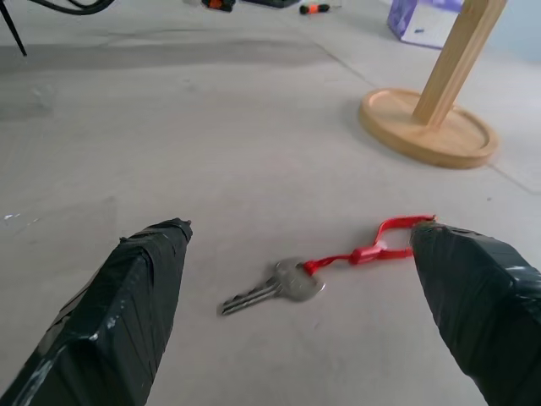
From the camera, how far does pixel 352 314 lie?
157mm

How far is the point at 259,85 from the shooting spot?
0.345 meters

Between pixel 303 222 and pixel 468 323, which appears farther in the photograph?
pixel 303 222

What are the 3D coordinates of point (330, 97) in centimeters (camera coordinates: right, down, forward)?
(6.7, -11.0, 34.7)

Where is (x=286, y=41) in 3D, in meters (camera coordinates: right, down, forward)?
(0.028, -0.227, 0.467)

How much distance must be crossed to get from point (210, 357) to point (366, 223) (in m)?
0.120

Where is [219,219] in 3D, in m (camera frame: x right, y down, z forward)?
(-0.027, 0.010, 0.192)

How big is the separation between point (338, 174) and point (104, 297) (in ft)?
0.666

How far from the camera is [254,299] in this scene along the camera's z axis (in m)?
0.156

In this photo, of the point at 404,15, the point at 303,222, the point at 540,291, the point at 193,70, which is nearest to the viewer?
the point at 540,291

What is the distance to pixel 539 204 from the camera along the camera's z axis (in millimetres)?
250

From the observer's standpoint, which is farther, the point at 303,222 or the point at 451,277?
the point at 303,222

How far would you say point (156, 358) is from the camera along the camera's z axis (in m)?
0.075

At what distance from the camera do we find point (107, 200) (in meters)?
0.195

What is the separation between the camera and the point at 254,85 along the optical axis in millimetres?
343

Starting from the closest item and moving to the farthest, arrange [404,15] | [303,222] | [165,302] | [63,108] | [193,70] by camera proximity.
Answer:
1. [165,302]
2. [303,222]
3. [63,108]
4. [193,70]
5. [404,15]

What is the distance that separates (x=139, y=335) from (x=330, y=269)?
0.409ft

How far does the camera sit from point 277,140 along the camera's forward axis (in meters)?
0.268

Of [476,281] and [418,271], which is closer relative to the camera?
[476,281]

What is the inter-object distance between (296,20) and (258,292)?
535 mm

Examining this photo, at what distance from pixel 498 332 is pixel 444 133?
271 millimetres

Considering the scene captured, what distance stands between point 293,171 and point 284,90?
0.462 feet

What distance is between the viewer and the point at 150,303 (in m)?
0.071
